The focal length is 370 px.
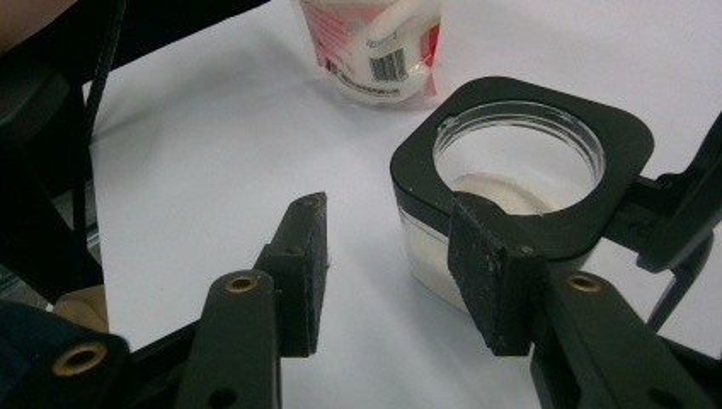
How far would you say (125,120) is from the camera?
0.353 metres

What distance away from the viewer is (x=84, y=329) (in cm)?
24.3

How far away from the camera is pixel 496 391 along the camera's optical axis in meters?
0.159

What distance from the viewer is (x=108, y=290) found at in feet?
0.786

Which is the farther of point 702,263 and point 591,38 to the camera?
point 591,38

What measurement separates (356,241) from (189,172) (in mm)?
156

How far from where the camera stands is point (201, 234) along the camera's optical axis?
0.250 metres

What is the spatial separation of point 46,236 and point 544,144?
0.418m

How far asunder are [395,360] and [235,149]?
0.668 feet

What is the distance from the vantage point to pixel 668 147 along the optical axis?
0.215m

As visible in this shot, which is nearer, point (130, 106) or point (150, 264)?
point (150, 264)

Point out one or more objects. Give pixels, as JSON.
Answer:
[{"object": "jar", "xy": [518, 171]}]

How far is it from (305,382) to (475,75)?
0.809 ft

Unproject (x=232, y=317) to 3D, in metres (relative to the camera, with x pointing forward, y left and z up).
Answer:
(0.061, 0.021, -0.019)

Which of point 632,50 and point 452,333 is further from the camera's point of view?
point 632,50

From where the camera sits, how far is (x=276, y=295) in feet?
0.235

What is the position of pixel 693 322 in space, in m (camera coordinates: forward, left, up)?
(0.160, -0.145, -0.052)

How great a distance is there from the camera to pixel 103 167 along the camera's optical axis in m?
0.318
